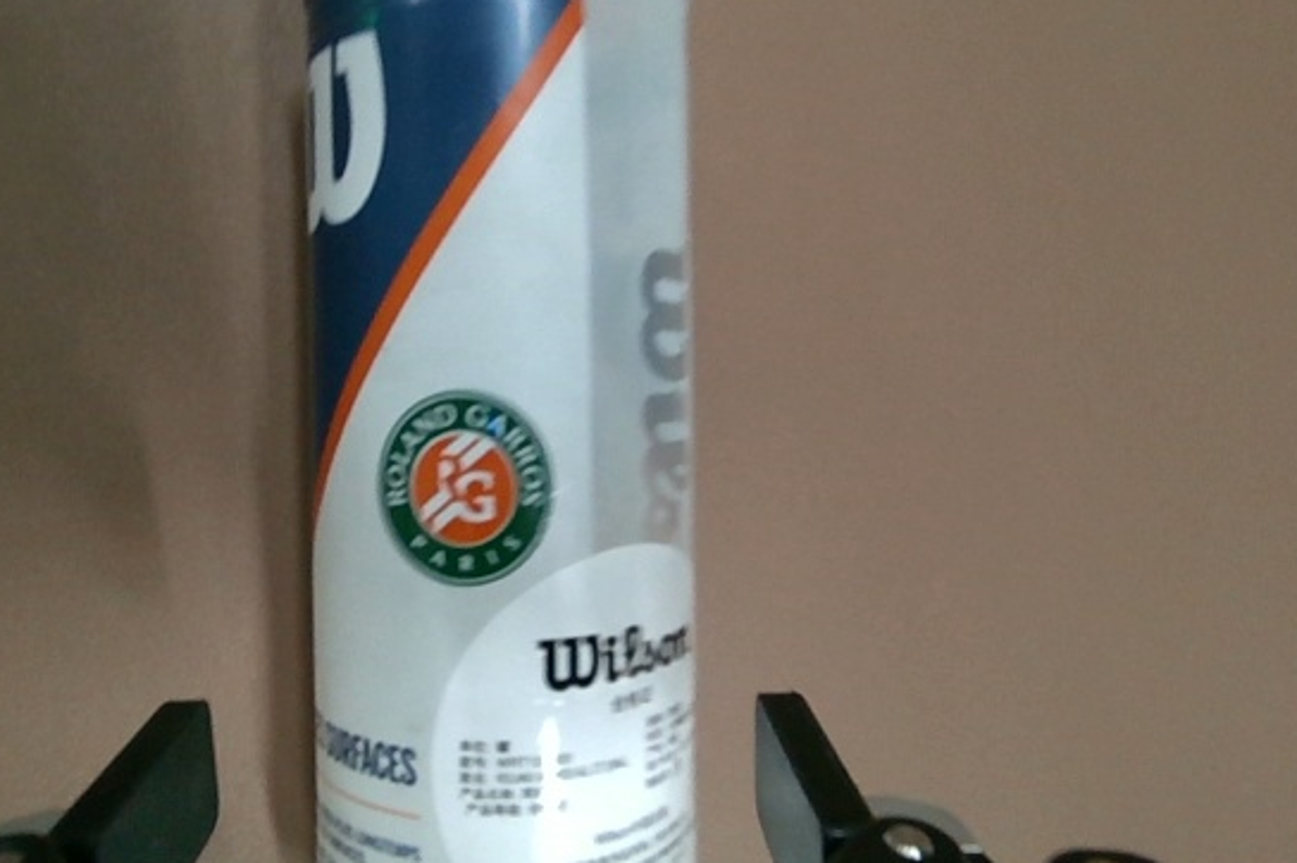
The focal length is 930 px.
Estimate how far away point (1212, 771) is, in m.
0.28
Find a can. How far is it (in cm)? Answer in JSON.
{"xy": [499, 101], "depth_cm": 14.7}
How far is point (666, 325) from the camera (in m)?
0.16
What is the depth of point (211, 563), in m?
0.20
